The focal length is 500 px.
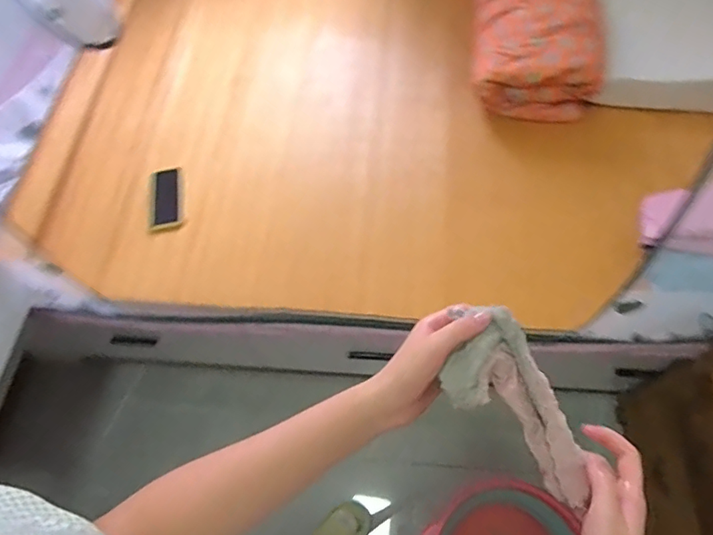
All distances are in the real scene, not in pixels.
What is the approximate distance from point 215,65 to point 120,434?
109.6cm

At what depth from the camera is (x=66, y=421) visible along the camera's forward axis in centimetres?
145.8

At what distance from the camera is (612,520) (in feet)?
1.208

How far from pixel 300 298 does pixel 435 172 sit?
1.447 feet

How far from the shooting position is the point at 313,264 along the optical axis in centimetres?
112.3

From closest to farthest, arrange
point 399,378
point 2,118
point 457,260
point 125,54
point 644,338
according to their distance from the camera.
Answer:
point 399,378, point 644,338, point 457,260, point 2,118, point 125,54

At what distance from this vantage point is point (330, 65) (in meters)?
1.369

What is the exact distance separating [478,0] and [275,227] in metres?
0.792

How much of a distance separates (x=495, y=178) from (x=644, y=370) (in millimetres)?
524

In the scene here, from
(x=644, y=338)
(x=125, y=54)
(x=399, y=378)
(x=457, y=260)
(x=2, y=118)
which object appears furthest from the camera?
(x=125, y=54)

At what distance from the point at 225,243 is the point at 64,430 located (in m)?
0.844

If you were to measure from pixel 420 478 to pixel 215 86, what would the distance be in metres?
1.179

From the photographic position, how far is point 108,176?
1.230 metres

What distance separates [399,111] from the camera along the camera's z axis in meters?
1.282

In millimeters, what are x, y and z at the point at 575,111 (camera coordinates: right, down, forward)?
(514, -366, 1167)

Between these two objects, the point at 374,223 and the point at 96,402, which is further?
the point at 96,402

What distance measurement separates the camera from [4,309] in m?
0.893

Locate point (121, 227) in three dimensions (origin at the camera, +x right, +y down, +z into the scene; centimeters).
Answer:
(-53.8, -9.1, 113.7)

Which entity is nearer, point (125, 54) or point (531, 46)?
point (531, 46)

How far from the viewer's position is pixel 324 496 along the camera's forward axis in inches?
49.10

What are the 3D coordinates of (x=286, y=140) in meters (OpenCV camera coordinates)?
(-0.175, -0.316, 1.239)

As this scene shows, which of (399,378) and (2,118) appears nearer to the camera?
(399,378)

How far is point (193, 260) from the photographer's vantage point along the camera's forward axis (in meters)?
1.112
